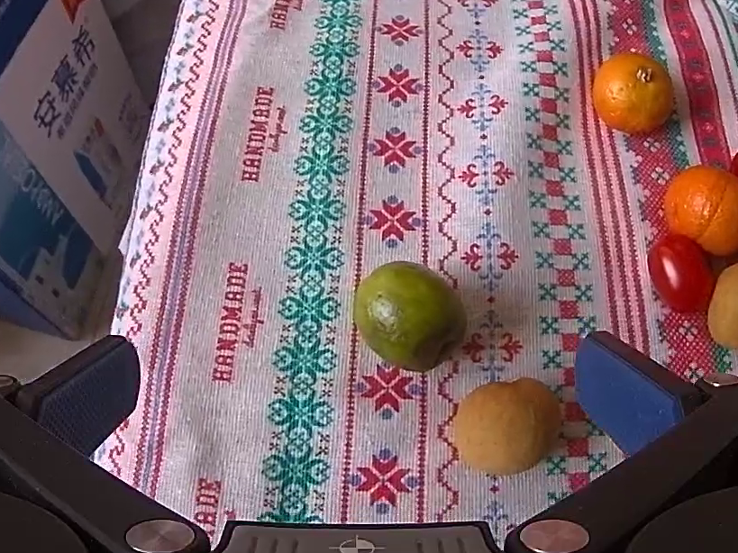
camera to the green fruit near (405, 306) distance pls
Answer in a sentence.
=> The green fruit near (405, 306) appears at a camera distance of 18 centimeters.
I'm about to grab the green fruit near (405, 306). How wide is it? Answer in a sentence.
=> A grasp on the green fruit near (405, 306) requires a jaw opening of about 3 centimeters.
